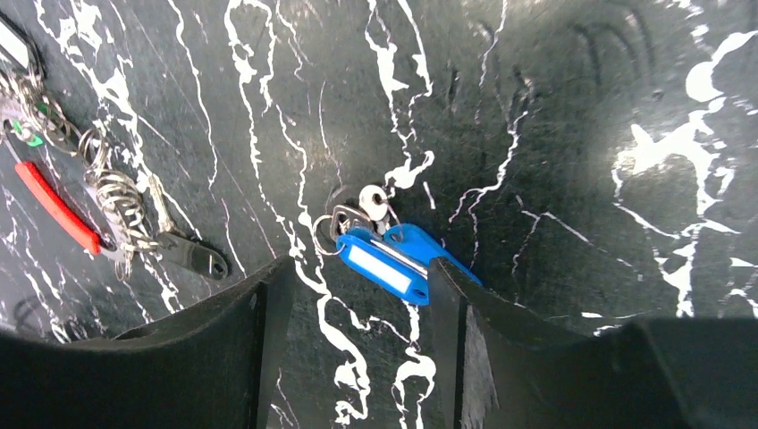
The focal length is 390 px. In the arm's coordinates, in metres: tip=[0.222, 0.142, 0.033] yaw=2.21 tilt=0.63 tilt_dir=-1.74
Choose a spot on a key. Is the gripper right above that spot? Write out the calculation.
Key: pixel (180, 250)
Going straight down, the gripper lands at: (377, 246)
Offset right in the picture ≈ -0.133 m
Offset up in the picture ≈ -0.035 m
Picture right, in the arm's axes = (cos(yaw), sin(yaw)) = (cos(2.21), sin(2.21)) = (-0.597, 0.803)
Picture up, in the arm's axes = (-sin(yaw), cos(yaw)) = (-0.803, -0.597)
Move = offset right × picture right + offset up × picture up = -0.133 × (-0.597, 0.803) + (-0.035) × (-0.803, -0.597) = (0.108, -0.086) m
Goal = tip + move = (0.222, 0.142) + (0.108, -0.086) = (0.330, 0.056) m
Length of the move = √(0.108² + (-0.086)²) = 0.138 m
Lined up (within 0.02 m)? 0.138 ≥ 0.02, so no
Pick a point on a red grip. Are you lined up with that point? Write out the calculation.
Red grip: pixel (82, 234)
Going straight down, the gripper lands at: (377, 246)
Offset right in the picture ≈ -0.230 m
Offset up in the picture ≈ -0.045 m, ignoring height (the point only appears above the landing spot because of the viewpoint)
Picture right, in the arm's axes = (cos(yaw), sin(yaw)) = (cos(2.21), sin(2.21)) = (-0.597, 0.803)
Picture up, in the arm's axes = (-sin(yaw), cos(yaw)) = (-0.803, -0.597)
Move = offset right × picture right + offset up × picture up = -0.230 × (-0.597, 0.803) + (-0.045) × (-0.803, -0.597) = (0.173, -0.158) m
Goal = tip + move = (0.222, 0.142) + (0.173, -0.158) = (0.395, -0.016) m
Length of the move = √(0.173² + (-0.158)²) = 0.234 m
Lined up (within 0.02 m)? 0.234 ≥ 0.02, so no
